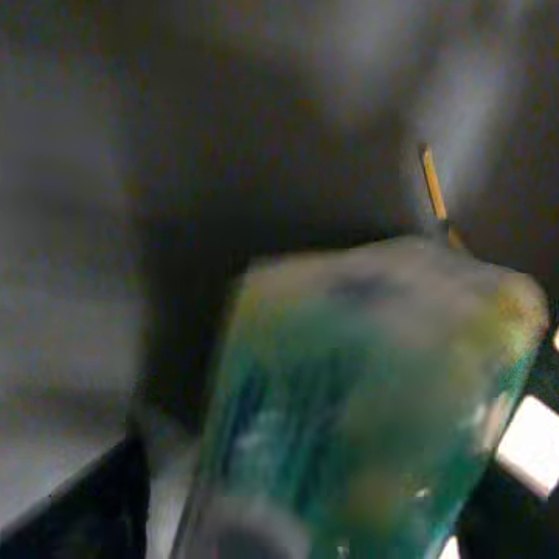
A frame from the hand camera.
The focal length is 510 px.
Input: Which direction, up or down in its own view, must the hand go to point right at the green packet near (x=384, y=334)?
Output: up
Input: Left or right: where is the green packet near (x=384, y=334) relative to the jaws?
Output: right
